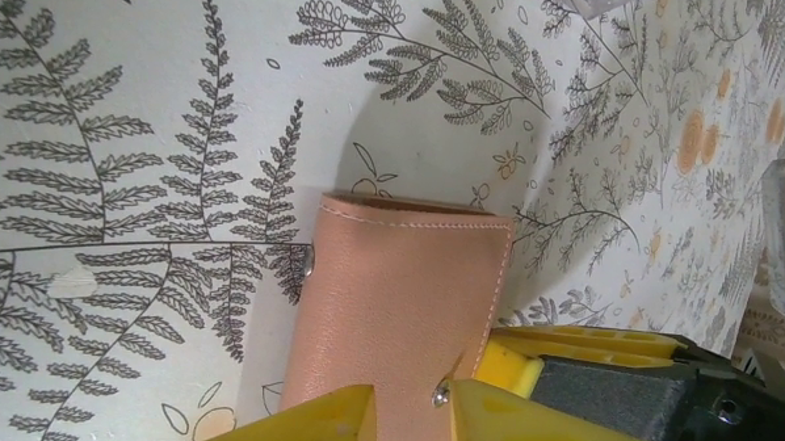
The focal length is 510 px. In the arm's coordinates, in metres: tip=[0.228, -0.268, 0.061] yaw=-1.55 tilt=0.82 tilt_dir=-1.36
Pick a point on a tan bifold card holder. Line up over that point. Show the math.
Tan bifold card holder: pixel (404, 281)
Where the gripper would land: (300, 338)
Gap right in the image ≈ 0.025 m
Gap up in the image ≈ 0.007 m
Image right, in the arm's axes = (cos(yaw), sin(yaw)) = (cos(-1.55), sin(-1.55)) = (0.021, -1.000)
Image up, in the arm's axes = (-sin(yaw), cos(yaw)) = (1.000, 0.021)
Move = gap right × image right + gap up × image up = 0.025 × (0.021, -1.000) + 0.007 × (1.000, 0.021) = (0.008, -0.025) m
Goal = tip + move = (0.228, -0.268) + (0.008, -0.025) = (0.236, -0.293) m
Length of the move = √(0.008² + (-0.025)²) = 0.026 m
Lined up before moving (within 0.02 m)? 0.026 ≥ 0.02, so no
